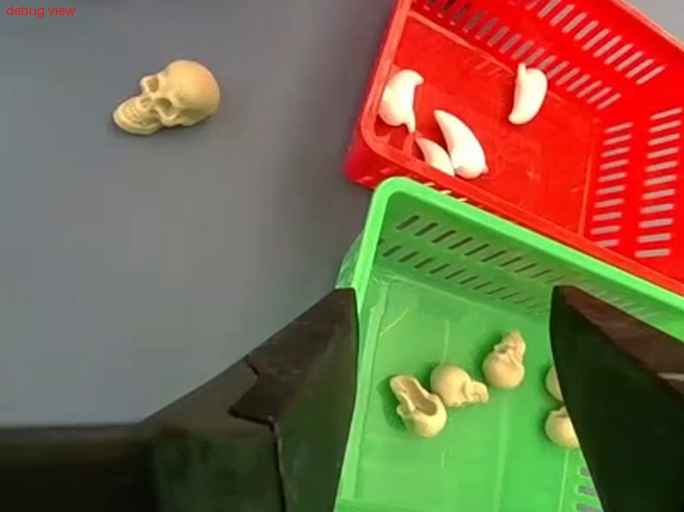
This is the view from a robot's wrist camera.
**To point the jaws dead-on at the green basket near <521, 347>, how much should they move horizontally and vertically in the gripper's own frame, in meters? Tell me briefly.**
Slide 0.038 m to the right and 0.069 m down.

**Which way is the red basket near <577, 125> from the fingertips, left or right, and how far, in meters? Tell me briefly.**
For the red basket near <577, 125>: 0.077 m to the right.

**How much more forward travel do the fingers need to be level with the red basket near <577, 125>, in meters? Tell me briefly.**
0.184 m along the approach axis.

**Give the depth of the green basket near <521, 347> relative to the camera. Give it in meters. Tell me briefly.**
I'd say 0.228 m.

